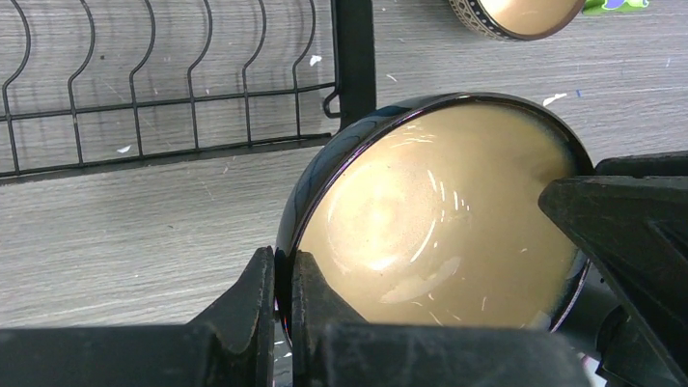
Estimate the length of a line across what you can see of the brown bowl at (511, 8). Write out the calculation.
True size ≈ 9.4 cm
Opposite edges: (453, 8), (582, 8)
Apparent size = 582 − 453 = 129 px
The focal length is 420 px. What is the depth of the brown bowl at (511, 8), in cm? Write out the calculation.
Distance = focal length × true size / apparent size = 420 × 9.4 / 129 = 30.6 cm
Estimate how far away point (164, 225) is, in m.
0.300
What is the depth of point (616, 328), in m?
0.345
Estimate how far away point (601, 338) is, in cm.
35.3
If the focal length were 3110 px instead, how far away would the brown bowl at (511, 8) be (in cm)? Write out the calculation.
Distance = focal length × true size / apparent size = 3110 × 9.4 / 129 = 226.6 cm
